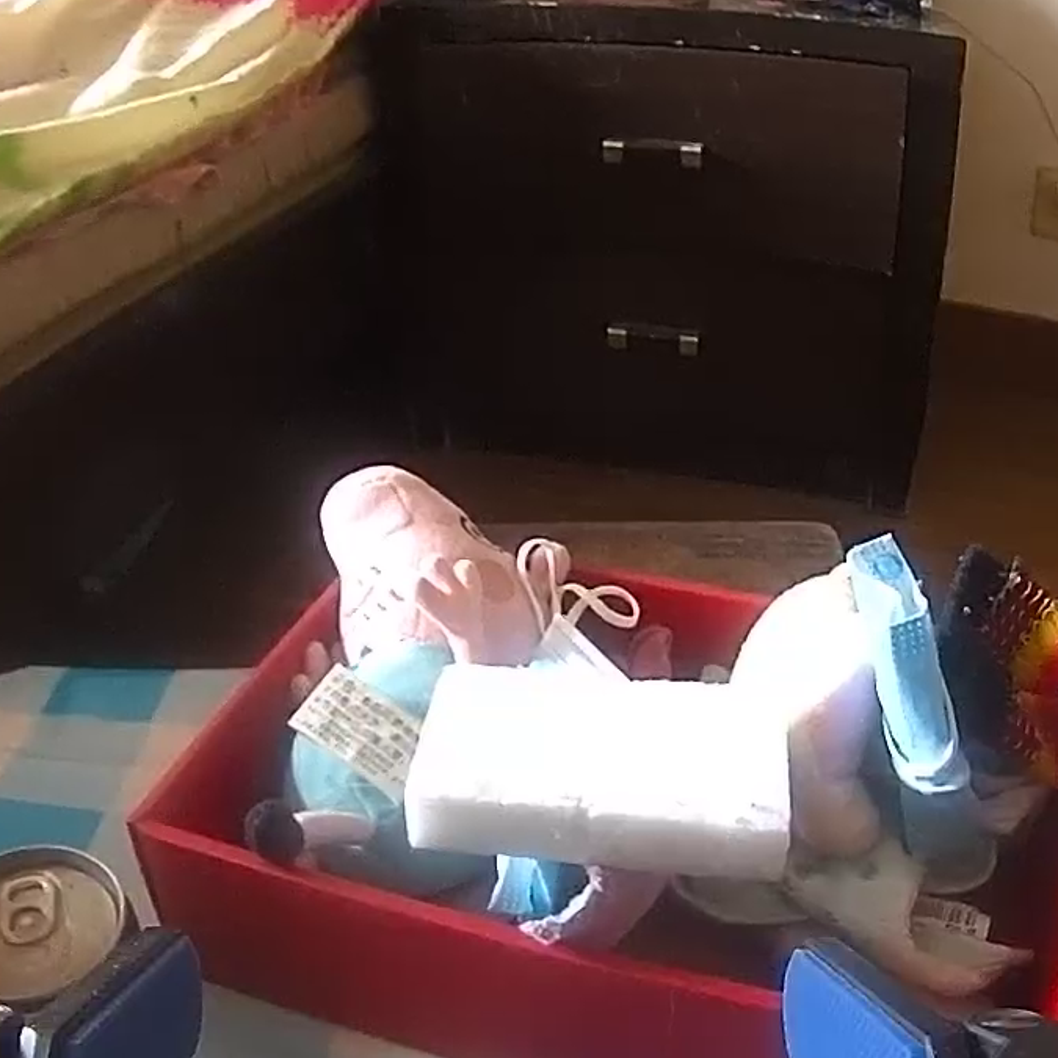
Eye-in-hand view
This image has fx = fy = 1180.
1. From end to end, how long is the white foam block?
Around 3.6 inches.
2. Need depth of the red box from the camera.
Around 11.6 inches.
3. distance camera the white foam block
Around 11.3 inches.
